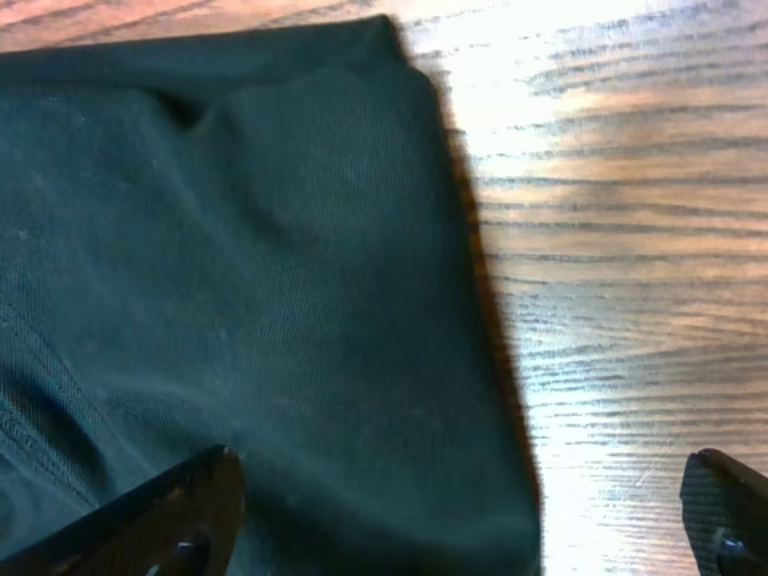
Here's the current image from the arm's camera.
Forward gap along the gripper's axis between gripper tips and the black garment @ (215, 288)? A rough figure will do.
0.06 meters

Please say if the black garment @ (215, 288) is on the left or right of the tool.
Left

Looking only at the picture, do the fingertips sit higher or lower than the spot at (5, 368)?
Lower

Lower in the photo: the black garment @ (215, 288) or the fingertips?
The fingertips

